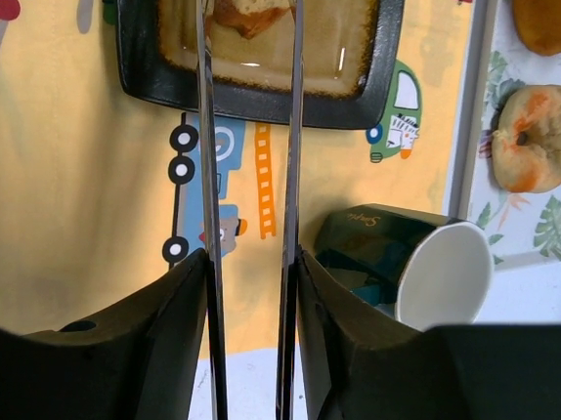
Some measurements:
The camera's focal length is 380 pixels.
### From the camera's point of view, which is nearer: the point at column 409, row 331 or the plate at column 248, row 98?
The point at column 409, row 331.

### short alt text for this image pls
Gripper over bread in a dark dish

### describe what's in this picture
A gripper's two fingers reach over a dark dish with a piece of bread in it, with a tipped-over green cup and a leaf-patterned tray of bread to the right on a surface printed with cartoon vehicles.

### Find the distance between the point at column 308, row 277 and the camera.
Approx. 11.4 cm.

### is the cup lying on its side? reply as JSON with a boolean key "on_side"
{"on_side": true}

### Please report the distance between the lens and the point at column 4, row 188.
Approx. 21.2 cm.

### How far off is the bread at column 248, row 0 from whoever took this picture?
Approx. 23.0 cm.

